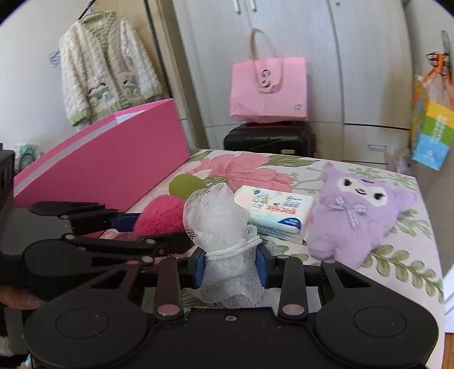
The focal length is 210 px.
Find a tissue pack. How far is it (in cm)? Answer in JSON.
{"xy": [277, 211], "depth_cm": 17.3}
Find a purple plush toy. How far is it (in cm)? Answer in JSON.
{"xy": [360, 210], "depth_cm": 13.8}
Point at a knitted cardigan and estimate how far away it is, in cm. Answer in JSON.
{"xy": [105, 74], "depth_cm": 79.1}
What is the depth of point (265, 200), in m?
0.19
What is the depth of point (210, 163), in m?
0.32
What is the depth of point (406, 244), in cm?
13.4
